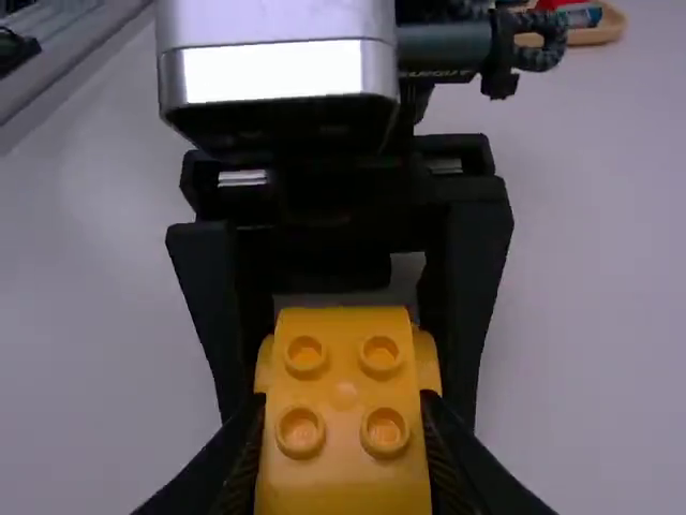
The spot at pixel (166, 27) appears at a camera distance of 7 centimetres.
The segment joining the spot at pixel (643, 294) and the spot at pixel (166, 27) has a length of 19 centimetres.
The actual distance between the spot at pixel (209, 268) and the spot at pixel (592, 233) is close to 17 centimetres.
